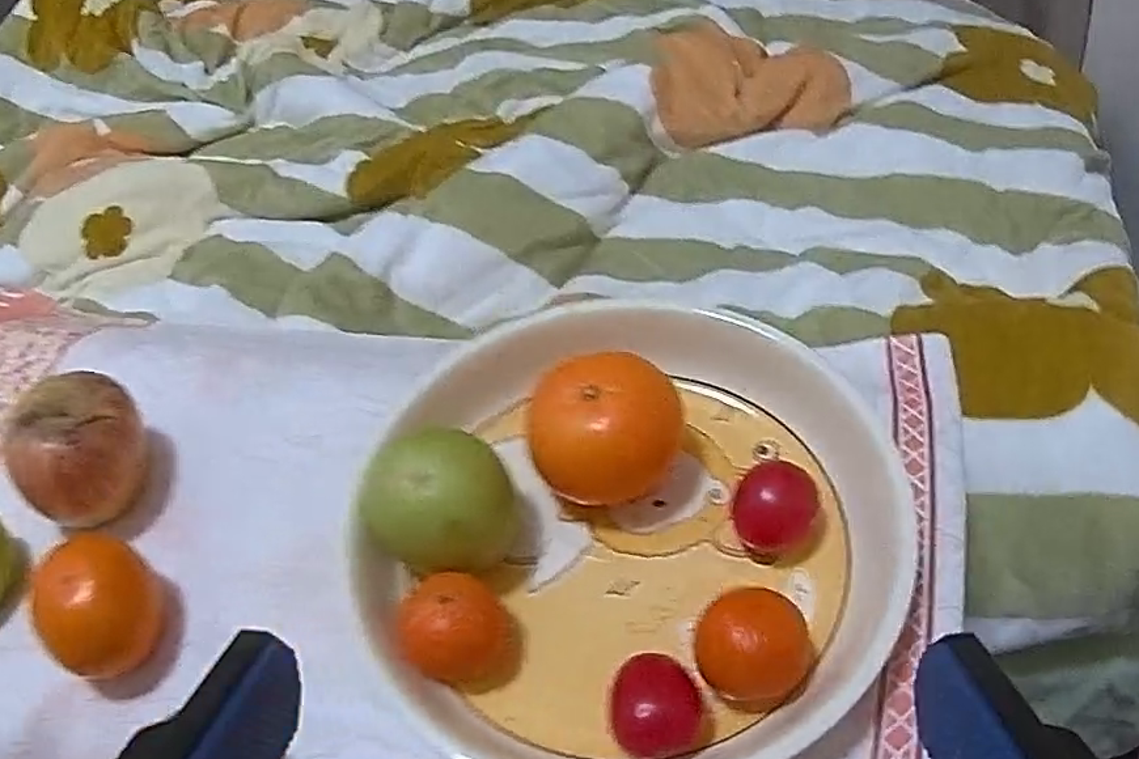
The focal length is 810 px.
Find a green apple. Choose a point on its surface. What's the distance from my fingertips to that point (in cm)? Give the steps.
Where the fingertips would meet: at (605, 648), depth ≈ 12.9 cm
Green apple: at (440, 504), depth ≈ 26.1 cm
Ahead = object depth - fingertip depth = 26.1 - 12.9 = 13.2 cm
Right of the fingertips ≈ -5.3 cm
Down from the fingertips ≈ -1.1 cm
Straight-line distance = √(ahead² + right² + down²) = √(13.2² + (-5.3)² + (-1.1)²) = 14.3 cm
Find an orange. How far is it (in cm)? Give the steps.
Pixel: (608, 415)
Edges: (528, 429), (684, 429)
Apparent size = 684 - 528 = 156 px
True size ≈ 5.5 cm
Distance from the camera = focal length · true size / apparent size = 810 · 5.5 / 156 = 28.6 cm
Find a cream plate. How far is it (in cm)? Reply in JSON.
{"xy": [724, 351], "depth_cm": 32.7}
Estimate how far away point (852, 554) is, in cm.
27.9
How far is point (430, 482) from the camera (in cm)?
26.3
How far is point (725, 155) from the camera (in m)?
0.775
